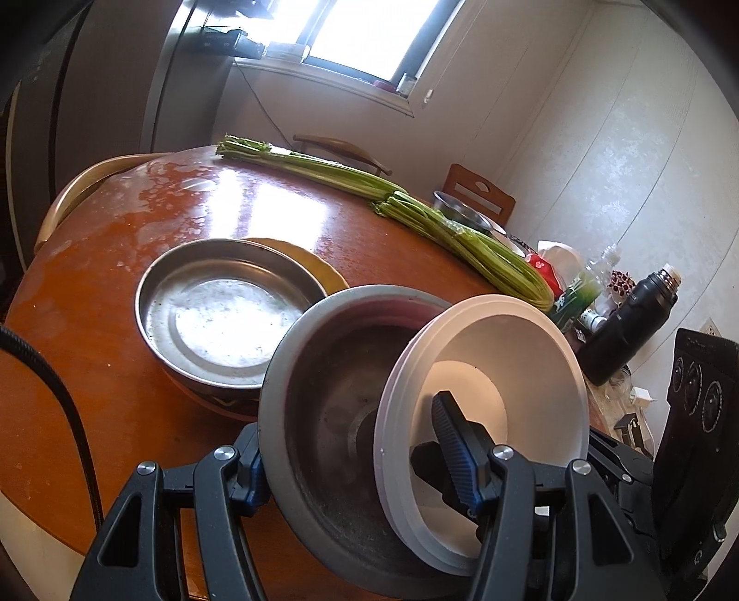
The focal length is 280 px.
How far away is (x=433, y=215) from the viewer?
507 millimetres

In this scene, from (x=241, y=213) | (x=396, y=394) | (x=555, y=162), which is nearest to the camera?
(x=396, y=394)

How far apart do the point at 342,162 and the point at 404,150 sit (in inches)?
12.54

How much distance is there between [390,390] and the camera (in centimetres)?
7.9

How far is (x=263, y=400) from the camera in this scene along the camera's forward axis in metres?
0.084

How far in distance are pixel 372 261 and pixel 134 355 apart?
11.96 inches

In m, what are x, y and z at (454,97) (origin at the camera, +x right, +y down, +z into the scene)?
(0.434, -1.117, 1.026)

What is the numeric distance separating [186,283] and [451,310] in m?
0.186

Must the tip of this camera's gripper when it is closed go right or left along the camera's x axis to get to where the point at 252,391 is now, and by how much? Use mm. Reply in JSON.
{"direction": "left", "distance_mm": 59}

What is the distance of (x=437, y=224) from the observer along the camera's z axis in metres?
0.506

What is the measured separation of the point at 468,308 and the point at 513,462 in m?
0.054

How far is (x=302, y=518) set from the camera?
6.6 centimetres

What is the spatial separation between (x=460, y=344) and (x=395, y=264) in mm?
291

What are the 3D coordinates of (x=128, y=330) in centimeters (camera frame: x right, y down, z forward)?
(-18.3, 0.6, 16.0)

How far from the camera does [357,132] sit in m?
1.139

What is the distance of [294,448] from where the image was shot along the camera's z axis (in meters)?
0.088

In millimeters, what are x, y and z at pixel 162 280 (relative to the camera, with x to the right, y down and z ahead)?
(-146, -30, 163)

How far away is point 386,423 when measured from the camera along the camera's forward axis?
0.075m

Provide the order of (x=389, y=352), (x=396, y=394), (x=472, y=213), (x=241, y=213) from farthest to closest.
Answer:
(x=472, y=213) → (x=241, y=213) → (x=389, y=352) → (x=396, y=394)

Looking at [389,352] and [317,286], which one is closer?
[389,352]

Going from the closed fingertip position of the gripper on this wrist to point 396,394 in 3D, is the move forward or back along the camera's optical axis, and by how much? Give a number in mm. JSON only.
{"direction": "back", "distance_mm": 53}

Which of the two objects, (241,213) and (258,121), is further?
(258,121)

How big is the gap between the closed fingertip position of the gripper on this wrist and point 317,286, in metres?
0.113

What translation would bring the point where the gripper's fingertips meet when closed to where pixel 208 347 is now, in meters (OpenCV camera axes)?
(-0.098, -0.019, 0.026)

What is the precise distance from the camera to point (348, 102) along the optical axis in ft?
3.361

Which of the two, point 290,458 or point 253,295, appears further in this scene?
point 253,295
